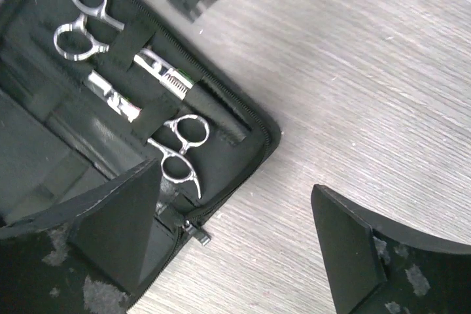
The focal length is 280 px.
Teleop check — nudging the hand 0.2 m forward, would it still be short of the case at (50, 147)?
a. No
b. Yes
a

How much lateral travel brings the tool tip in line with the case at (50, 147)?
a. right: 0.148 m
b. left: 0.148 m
b

